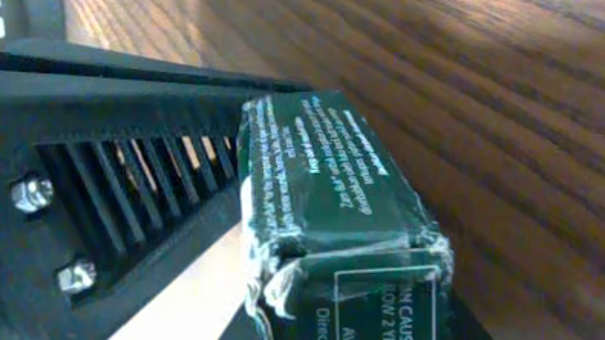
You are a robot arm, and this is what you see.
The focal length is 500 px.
The packet at [337, 241] lies at roughly 68 mm from the camera.
Straight-line distance, the packet at [337, 241] to the surface at [256, 195]: 18 mm.
The depth of the surface at [222, 88] is 115 mm.
The distance from the camera to the surface at [397, 241] is 68 mm.
